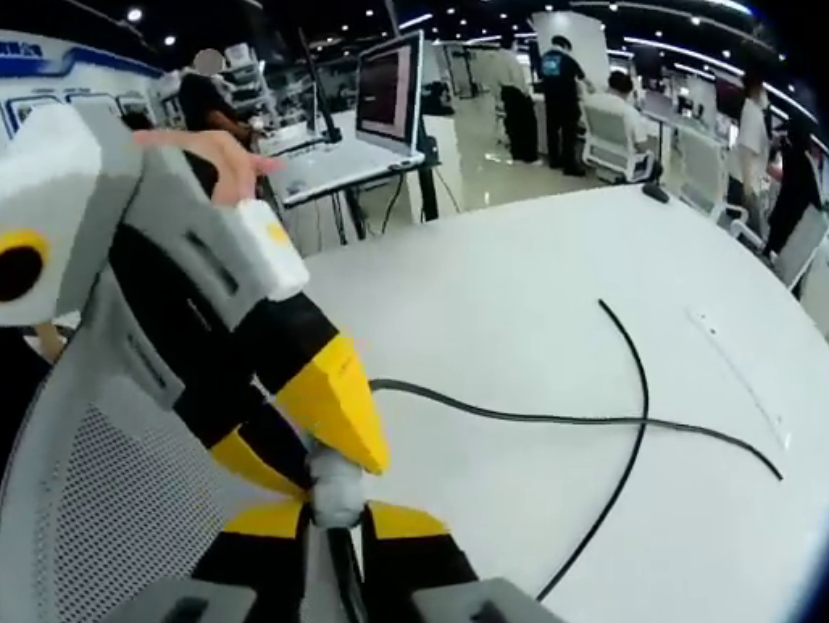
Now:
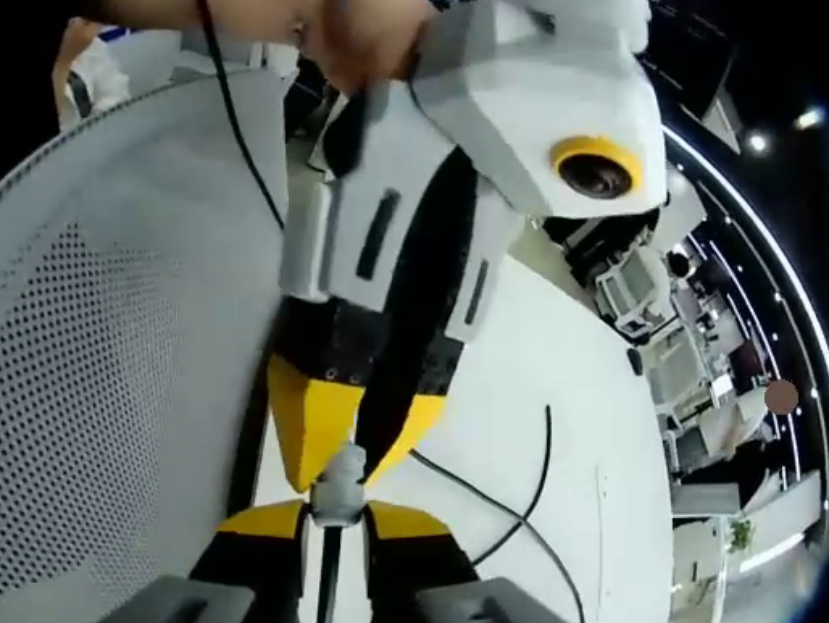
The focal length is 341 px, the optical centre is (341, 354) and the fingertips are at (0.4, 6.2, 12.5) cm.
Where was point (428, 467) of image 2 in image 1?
[516, 421]
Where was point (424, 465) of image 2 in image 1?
[512, 421]
